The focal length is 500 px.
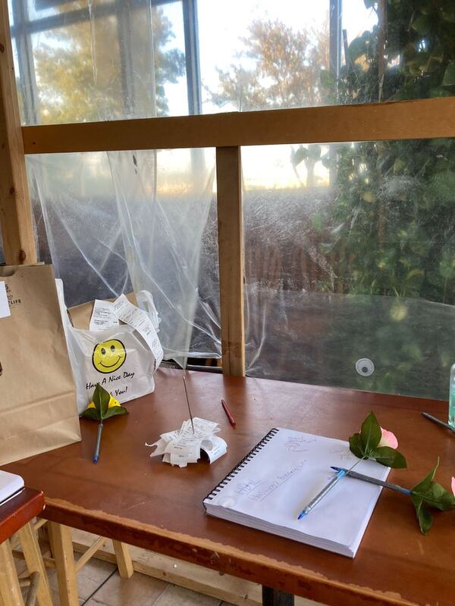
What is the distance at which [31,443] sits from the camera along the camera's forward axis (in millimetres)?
1026

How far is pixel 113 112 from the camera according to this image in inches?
57.3

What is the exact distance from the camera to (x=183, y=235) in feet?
4.91

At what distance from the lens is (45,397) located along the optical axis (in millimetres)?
1033

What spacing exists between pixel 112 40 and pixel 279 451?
1.21 metres

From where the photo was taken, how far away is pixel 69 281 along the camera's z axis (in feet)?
5.53

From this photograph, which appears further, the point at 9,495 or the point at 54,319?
the point at 54,319

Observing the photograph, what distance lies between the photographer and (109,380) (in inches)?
49.7

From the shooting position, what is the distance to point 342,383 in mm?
1403

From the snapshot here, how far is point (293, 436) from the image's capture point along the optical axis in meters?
1.01

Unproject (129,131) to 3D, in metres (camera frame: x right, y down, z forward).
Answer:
(-0.27, -0.47, 1.38)

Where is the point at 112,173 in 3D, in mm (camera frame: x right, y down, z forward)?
(-346, -390, 1509)

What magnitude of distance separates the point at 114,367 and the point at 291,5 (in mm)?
1004

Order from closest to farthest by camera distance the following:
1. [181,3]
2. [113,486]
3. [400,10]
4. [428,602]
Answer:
[428,602] → [113,486] → [400,10] → [181,3]

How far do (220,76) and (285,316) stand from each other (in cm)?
68

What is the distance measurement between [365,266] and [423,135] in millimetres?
349

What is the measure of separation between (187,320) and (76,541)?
93 cm

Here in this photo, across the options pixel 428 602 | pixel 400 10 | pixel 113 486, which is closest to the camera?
pixel 428 602

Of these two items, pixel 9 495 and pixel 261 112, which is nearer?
pixel 9 495

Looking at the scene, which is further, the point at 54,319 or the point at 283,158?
the point at 283,158

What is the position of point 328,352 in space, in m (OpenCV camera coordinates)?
(0.28, 0.14, 1.41)

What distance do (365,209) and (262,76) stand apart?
0.43m

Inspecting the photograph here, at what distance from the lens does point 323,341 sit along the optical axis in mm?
1408
